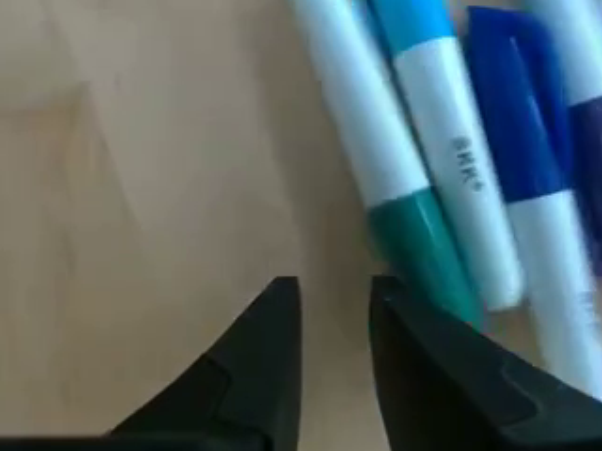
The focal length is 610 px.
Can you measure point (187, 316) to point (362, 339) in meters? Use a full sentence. The real-world distance between point (187, 316) and point (362, 339) is approximately 0.034 m.
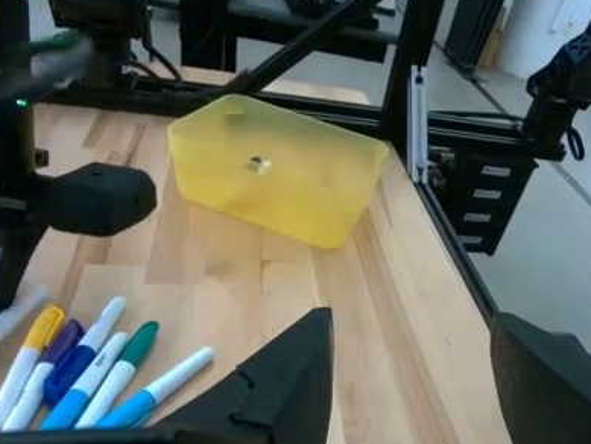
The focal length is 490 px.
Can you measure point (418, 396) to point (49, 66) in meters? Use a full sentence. The real-world distance between point (418, 396) and point (49, 66) is approximately 0.308 m.
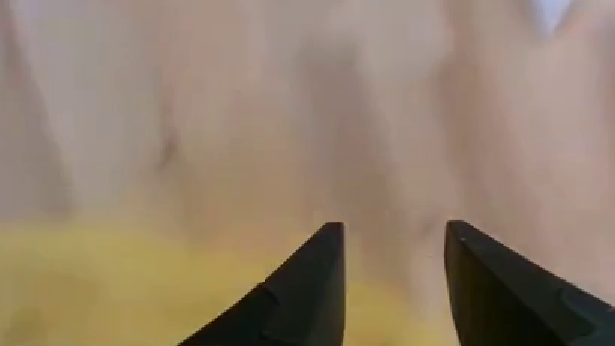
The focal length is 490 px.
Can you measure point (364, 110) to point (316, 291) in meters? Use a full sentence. The real-world distance between point (364, 110) and point (316, 291) is approximately 0.155 m.
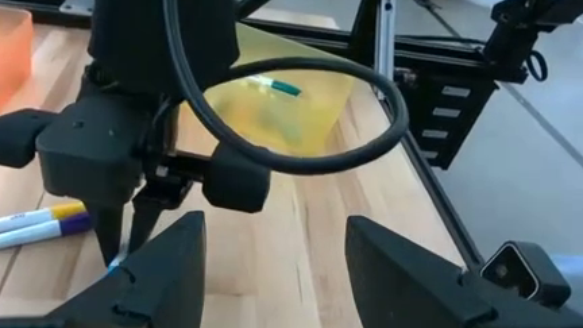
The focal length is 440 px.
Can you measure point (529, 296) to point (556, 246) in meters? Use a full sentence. The real-world distance between point (529, 296) and point (556, 246) is approximately 1.867 m.
